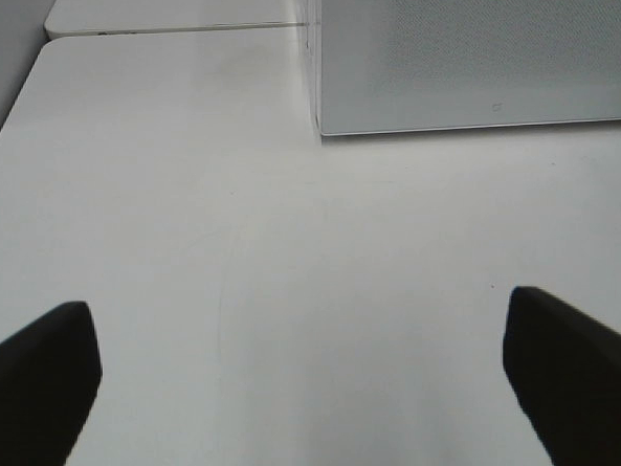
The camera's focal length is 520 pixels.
Query: Which of the point at column 199, row 433 and the point at column 425, row 105 is at the greater distance from the camera?
Result: The point at column 425, row 105 sits farther back.
Query: Give the depth of the point at column 82, row 243 relative to the camera.
Result: 0.458 m or so.
Query: Can you see whether the point at column 328, row 365 or the point at column 456, row 106 is farther from the camera?
Result: That's the point at column 456, row 106.
Query: Please compute the straight-line distance between the point at column 481, row 442 and the point at column 252, row 422.
Result: Estimated: 0.151 m.
Query: Does the point at column 481, row 442 lie beyond 0.7 m of the camera? (Y/N)
Result: N
